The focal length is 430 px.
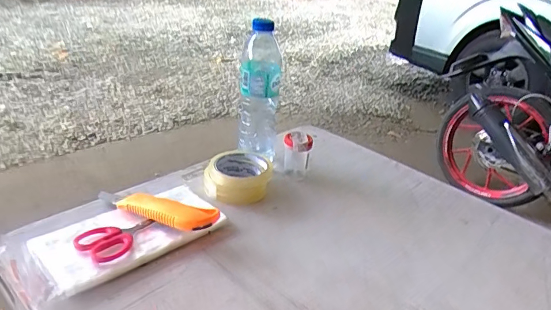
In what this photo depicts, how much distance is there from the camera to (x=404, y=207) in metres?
0.646

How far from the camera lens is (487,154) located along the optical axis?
1.885 metres

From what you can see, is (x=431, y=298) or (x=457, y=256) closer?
(x=431, y=298)

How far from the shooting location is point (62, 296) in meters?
0.423

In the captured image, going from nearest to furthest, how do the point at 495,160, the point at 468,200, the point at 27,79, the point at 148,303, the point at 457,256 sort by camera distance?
the point at 148,303, the point at 457,256, the point at 468,200, the point at 495,160, the point at 27,79

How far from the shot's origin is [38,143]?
6.896 ft

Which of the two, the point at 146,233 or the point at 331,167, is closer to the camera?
the point at 146,233

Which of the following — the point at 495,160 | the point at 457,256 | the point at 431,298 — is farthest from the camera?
the point at 495,160

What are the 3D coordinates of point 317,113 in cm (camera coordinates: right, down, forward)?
(27.8, -27.5, 283.2)

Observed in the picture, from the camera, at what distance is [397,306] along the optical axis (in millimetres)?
471

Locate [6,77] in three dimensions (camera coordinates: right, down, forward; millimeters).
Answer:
(-1516, -436, 2424)

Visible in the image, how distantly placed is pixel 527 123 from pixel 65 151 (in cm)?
220.8

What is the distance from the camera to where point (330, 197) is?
644mm

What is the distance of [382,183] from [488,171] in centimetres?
144.2

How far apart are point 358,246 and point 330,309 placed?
0.368ft

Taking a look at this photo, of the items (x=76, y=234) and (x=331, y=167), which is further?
(x=331, y=167)

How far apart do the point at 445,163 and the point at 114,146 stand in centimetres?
169.1

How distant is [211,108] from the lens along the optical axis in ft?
8.986

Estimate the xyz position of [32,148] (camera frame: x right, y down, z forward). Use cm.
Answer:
(-115.4, -3.1, 204.7)

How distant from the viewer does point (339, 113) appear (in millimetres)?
2852

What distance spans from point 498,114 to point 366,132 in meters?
0.959

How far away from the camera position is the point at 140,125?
7.772 feet

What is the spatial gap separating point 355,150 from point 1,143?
73.84 inches
